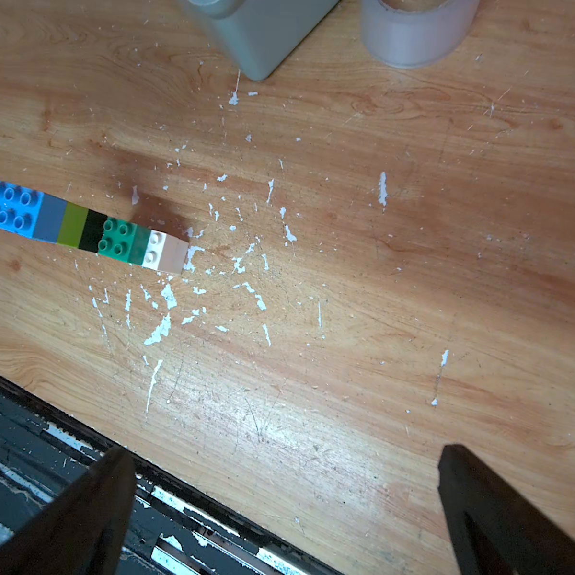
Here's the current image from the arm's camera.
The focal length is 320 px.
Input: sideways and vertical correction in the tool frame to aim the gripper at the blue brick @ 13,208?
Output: Go 19.6 cm left and 2.8 cm up.
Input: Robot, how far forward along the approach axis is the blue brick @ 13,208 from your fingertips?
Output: 16.2 cm.
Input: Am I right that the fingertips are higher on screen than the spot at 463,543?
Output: Yes.
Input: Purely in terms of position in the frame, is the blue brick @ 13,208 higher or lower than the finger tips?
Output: The blue brick @ 13,208 is higher in the frame.
